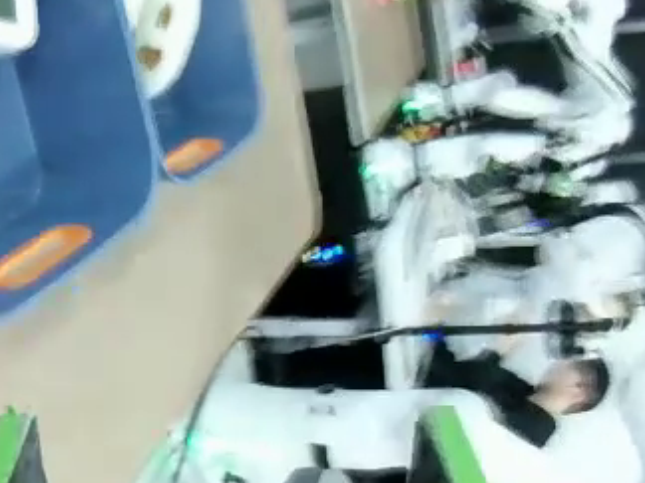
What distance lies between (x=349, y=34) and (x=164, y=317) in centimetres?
132.9

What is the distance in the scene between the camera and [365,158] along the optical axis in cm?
185.4

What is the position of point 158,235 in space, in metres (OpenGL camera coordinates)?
(-0.140, 0.005, -0.608)

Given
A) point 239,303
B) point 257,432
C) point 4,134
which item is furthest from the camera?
point 257,432

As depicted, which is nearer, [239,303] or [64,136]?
[64,136]

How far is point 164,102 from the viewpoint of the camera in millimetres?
602

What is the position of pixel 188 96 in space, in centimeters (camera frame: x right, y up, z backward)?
(-11.3, 12.5, -60.2)

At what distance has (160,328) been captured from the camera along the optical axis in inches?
23.82

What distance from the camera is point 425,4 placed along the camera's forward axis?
3.027 meters

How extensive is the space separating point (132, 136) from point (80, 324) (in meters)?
0.159

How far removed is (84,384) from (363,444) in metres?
0.505

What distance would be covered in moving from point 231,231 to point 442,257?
207.4 centimetres

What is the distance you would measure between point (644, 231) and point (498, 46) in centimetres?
354.2

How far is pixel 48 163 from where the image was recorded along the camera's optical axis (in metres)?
0.445

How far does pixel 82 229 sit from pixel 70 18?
130 mm

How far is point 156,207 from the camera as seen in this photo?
610 mm

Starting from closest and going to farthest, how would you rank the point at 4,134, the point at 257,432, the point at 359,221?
the point at 4,134 < the point at 257,432 < the point at 359,221

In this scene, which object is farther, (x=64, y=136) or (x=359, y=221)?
(x=359, y=221)

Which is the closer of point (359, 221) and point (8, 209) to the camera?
point (8, 209)

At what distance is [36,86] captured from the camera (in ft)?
1.397

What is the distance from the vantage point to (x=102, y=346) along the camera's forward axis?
0.522m

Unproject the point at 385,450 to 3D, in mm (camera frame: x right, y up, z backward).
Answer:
(87, -271, -916)

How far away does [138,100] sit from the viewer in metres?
0.408
